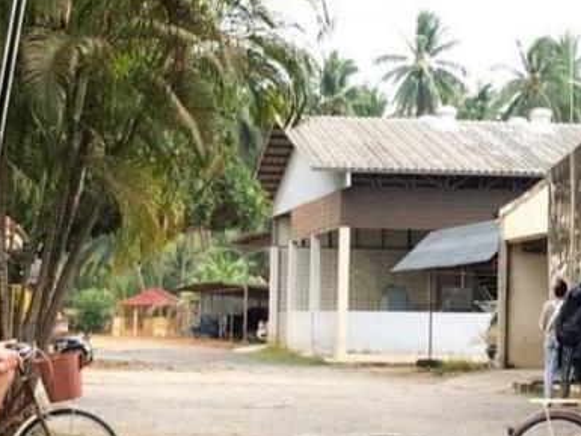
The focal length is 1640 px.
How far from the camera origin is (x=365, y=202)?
1536 inches

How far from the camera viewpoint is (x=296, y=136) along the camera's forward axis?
39499mm

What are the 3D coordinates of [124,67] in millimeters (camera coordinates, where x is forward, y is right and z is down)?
(13498, -1346, -1230)

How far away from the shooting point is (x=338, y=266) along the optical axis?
3964 centimetres

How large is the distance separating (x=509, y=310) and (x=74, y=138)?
20.8 meters

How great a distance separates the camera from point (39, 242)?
14.8m

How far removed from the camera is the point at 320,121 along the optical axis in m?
41.3

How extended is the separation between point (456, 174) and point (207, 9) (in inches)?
1025

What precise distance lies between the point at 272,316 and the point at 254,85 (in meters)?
35.4

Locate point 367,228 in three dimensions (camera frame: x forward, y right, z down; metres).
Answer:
(40.09, 1.89, 0.26)

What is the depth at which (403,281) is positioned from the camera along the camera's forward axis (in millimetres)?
41471

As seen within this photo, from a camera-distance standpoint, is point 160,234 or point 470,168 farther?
point 470,168

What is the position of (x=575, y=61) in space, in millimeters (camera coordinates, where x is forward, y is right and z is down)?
(65754, 11519, -6339)

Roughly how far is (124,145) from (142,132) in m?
0.20

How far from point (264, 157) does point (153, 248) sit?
31651mm

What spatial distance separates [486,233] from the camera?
116 feet

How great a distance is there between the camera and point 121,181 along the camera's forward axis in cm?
1416

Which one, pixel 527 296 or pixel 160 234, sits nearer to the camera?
pixel 160 234

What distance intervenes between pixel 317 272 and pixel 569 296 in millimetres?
30888

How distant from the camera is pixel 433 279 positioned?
40.6 m
